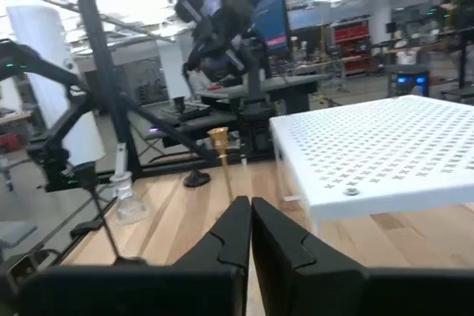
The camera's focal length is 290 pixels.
side offset from the gripper to the white perforated platform at <398, 149>: right 146 millimeters
fingers to the white perforated platform at <398, 149> forward along the gripper's axis: 146 millimeters
